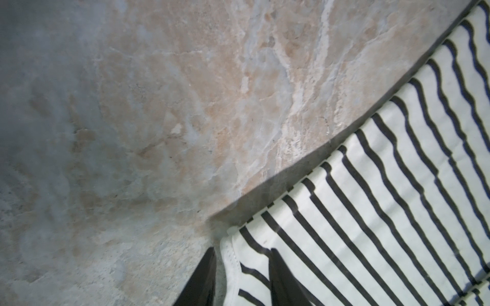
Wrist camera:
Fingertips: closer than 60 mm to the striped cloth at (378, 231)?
no
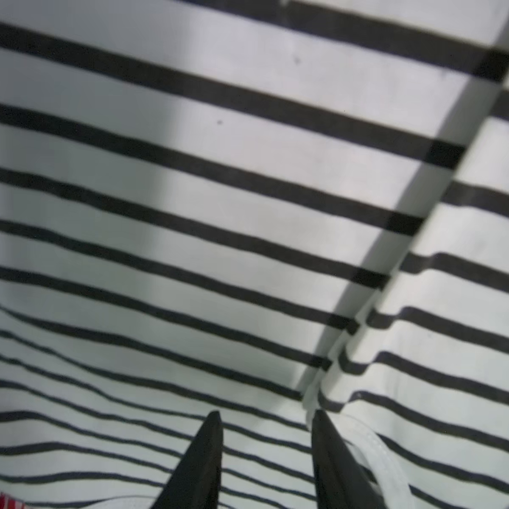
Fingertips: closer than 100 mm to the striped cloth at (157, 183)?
yes
